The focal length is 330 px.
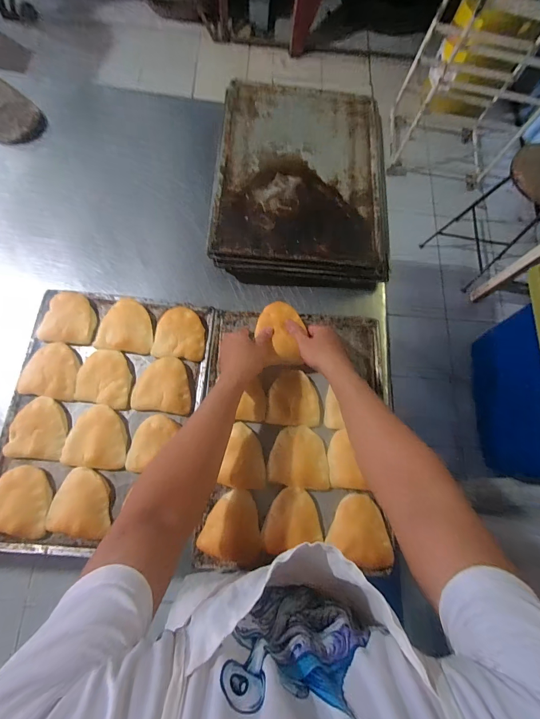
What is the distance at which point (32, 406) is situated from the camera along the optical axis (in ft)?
1.84

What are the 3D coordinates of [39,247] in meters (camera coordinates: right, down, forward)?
(-0.476, -0.232, 0.678)

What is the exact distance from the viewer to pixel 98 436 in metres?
0.56

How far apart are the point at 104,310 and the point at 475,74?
2231mm

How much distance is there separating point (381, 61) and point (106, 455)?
2.83 meters

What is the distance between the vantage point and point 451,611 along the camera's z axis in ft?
0.89

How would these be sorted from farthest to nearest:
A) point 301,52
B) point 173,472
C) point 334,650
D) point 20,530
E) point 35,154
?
point 301,52, point 35,154, point 20,530, point 173,472, point 334,650

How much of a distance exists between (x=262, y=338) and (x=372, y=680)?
44.0 cm

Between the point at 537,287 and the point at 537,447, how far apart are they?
53.5 cm

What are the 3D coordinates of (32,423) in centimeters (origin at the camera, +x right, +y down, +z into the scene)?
(-40.0, 10.8, 55.4)

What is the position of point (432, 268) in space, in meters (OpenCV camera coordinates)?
(0.823, -0.462, 1.664)

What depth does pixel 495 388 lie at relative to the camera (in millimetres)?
1315

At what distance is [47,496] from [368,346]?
62.4 centimetres

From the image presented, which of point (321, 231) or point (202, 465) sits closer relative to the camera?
point (202, 465)

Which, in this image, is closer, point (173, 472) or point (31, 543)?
point (173, 472)

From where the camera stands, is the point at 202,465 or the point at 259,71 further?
the point at 259,71

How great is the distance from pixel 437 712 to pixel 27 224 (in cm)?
92.2

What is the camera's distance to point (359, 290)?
69.3cm

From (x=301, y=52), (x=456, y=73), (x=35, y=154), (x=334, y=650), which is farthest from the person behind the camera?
(x=301, y=52)

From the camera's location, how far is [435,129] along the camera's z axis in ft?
6.52

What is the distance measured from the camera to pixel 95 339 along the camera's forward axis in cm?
61.2

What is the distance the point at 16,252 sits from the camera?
670mm

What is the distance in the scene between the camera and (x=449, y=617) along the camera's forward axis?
0.27 metres
